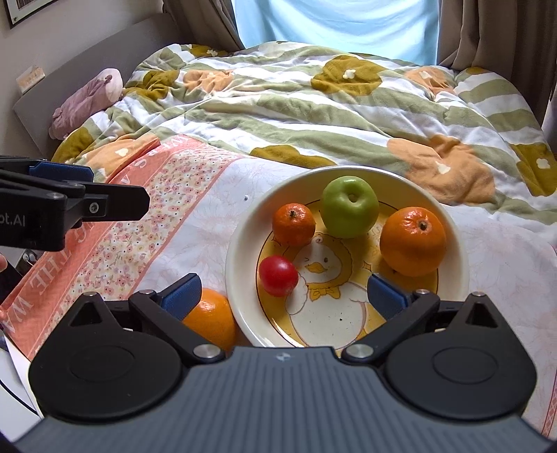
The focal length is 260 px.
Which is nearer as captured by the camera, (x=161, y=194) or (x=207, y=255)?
(x=207, y=255)

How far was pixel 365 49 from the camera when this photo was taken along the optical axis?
1111 mm

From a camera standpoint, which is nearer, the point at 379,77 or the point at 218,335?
the point at 218,335

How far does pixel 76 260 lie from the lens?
271 millimetres

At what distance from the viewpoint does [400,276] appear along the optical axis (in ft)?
0.657

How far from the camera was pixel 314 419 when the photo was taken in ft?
0.118

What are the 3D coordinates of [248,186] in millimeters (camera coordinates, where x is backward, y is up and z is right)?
(-303, 32, -38)

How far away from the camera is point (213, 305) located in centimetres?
17.1

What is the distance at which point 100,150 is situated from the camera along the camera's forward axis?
2.377 ft

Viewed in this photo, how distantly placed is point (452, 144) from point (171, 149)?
25.26 inches

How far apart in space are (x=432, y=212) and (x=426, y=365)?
7.72 inches

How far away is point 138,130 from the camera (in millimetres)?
838

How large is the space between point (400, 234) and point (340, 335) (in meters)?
0.089

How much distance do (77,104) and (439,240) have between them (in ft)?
4.154

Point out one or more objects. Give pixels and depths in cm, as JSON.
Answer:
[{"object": "green apple", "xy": [350, 206], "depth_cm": 20.0}, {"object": "small red fruit", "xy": [279, 275], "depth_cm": 19.5}, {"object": "large orange", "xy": [413, 240], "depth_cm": 17.4}, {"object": "small tangerine", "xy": [293, 224], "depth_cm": 21.7}, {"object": "bowl", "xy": [244, 244], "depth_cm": 22.1}]

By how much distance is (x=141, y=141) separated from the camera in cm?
78.8

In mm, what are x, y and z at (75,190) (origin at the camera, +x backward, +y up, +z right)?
(-82, 10, -85)

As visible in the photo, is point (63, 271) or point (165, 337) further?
point (63, 271)
